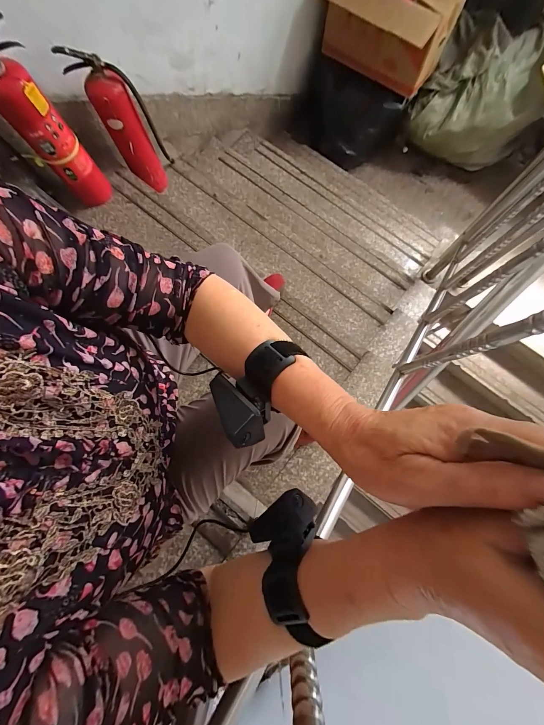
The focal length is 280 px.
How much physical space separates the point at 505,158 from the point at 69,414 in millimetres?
2737

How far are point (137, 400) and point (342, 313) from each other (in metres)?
1.007

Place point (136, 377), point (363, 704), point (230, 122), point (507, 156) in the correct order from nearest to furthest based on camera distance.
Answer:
point (136, 377) < point (363, 704) < point (230, 122) < point (507, 156)

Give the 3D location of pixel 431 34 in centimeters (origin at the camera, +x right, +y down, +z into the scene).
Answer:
(77.5, -158.9, 137.3)

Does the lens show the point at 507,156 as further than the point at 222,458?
Yes

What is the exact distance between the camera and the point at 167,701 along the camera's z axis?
205mm

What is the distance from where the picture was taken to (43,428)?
21.4 cm

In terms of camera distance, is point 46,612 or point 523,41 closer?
point 46,612

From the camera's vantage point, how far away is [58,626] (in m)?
0.194

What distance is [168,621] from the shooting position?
0.750 ft

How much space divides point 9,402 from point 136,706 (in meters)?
0.222

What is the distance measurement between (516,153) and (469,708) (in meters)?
2.651

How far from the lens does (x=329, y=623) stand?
19.6 cm

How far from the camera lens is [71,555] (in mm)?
202

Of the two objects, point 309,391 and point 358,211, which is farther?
point 358,211

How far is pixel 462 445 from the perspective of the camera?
5.58 inches

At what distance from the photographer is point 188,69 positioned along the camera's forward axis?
1.135m

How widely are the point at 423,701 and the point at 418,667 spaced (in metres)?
0.051

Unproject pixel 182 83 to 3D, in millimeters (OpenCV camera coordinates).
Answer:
(-363, -1133, 1154)

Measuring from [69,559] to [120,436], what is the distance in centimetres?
9.9

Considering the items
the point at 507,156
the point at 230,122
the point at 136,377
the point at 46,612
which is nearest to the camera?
the point at 46,612

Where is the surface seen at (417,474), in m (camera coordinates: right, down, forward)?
(0.076, 0.058, 0.146)

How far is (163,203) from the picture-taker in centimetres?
107.8
